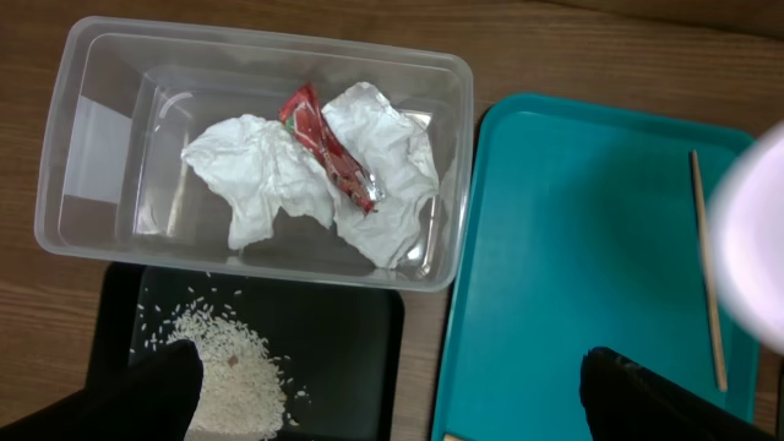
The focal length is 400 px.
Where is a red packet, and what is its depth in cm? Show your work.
Position in the image: (300, 116)
Edge pixels: (292, 97), (368, 211)
Size in pixels = sqrt((368 - 292)**2 + (211 - 97)**2) = 137 px
Real size ~ 12.6 cm
Depth = focal length * real size / size in pixels = 400 * 12.6 / 137 = 36.8 cm
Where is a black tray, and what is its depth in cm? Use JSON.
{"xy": [331, 325], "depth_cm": 39.2}
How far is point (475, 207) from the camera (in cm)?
40.4
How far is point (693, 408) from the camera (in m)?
0.065
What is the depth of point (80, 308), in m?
0.390
